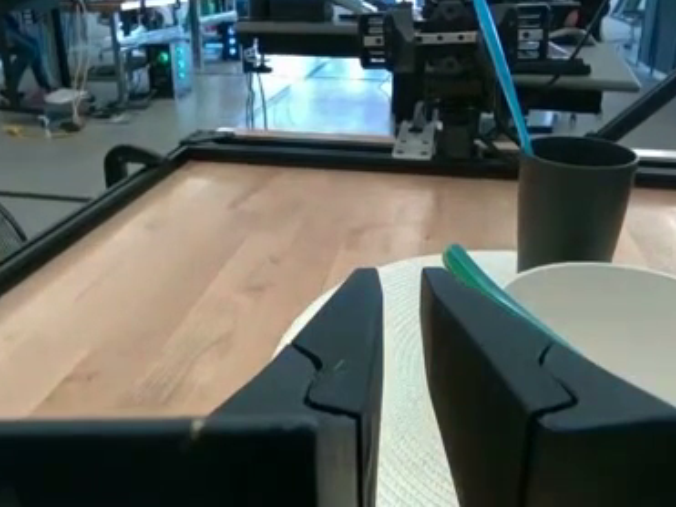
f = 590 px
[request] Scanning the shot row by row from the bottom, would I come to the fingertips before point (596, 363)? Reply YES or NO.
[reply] NO.
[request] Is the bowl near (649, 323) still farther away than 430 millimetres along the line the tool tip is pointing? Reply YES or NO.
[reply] NO.
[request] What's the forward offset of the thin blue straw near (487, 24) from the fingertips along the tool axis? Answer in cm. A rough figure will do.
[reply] Approximately 37 centimetres.
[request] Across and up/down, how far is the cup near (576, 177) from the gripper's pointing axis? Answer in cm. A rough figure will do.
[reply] Right by 14 centimetres, then down by 7 centimetres.
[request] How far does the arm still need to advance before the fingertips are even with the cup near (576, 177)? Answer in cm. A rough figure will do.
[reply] Approximately 26 centimetres.
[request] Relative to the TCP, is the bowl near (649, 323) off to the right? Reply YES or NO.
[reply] YES.
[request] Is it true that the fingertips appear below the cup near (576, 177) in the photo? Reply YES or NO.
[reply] YES.
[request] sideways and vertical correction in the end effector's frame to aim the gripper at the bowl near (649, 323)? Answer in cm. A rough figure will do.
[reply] Right by 17 centimetres, then down by 14 centimetres.
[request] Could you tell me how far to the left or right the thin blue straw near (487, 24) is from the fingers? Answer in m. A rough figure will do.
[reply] Right by 0.10 metres.
